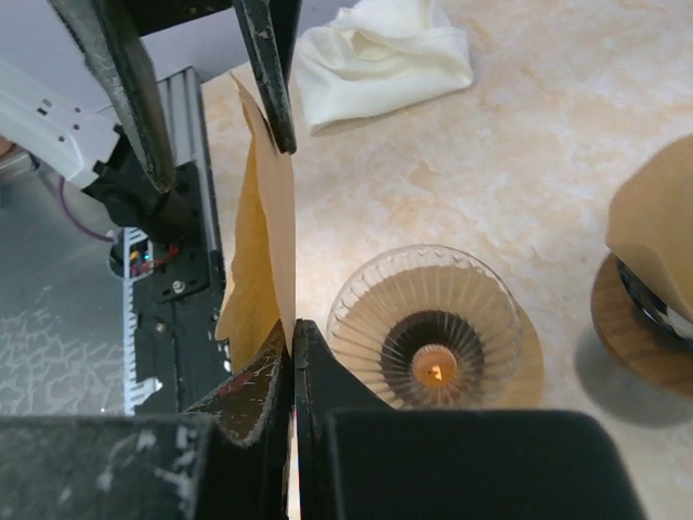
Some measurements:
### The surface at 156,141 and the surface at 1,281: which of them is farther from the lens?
The surface at 1,281

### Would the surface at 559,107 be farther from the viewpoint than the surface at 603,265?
Yes

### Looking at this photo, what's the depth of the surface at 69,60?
67 cm

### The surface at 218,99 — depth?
68 cm

